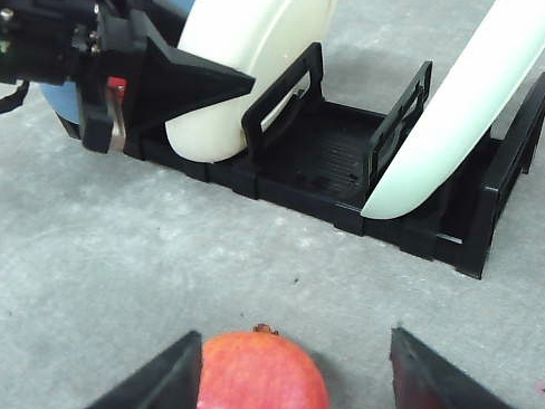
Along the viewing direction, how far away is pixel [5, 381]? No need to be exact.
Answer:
about 0.33 m
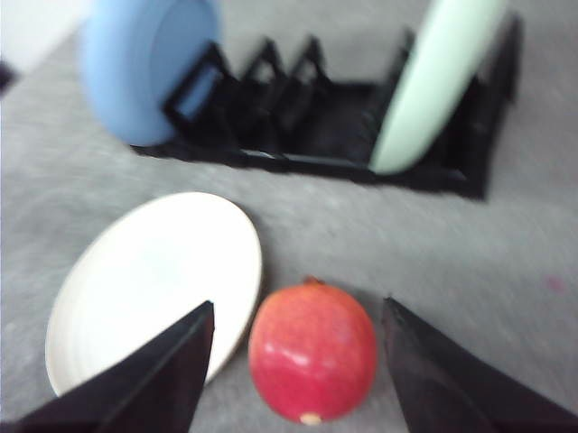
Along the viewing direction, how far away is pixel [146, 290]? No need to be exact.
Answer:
about 0.38 m
